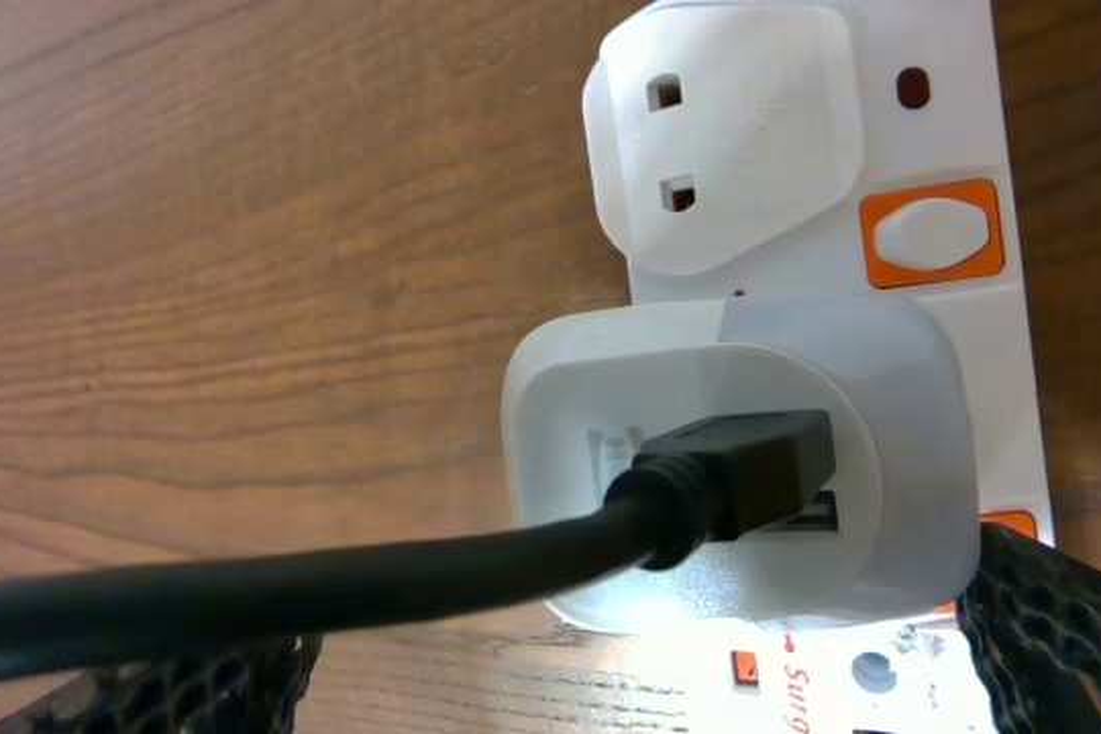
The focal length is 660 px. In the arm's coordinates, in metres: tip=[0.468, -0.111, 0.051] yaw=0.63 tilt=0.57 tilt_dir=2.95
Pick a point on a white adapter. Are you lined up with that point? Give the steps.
White adapter: at (633, 370)
Spot straight below the gripper: (606, 601)
Offset right in the picture ≈ 0.006 m
Offset up in the picture ≈ 0.034 m
Picture right, in the arm's axes = (cos(yaw), sin(yaw)) = (cos(0.63), sin(0.63)) = (0.808, 0.589)
Picture up, in the arm's axes = (-sin(yaw), cos(yaw)) = (-0.589, 0.808)
Move = offset right * picture right + offset up * picture up = 0.006 * (0.808, 0.589) + 0.034 * (-0.589, 0.808) = (-0.015, 0.031) m
Target = tip + move = (0.468, -0.111) + (-0.015, 0.031) = (0.453, -0.080) m
Distance to move = sqrt((-0.015)^2 + 0.031^2) = 0.034 m
Lined up (within 0.02 m)? 0.034 >= 0.02, so no
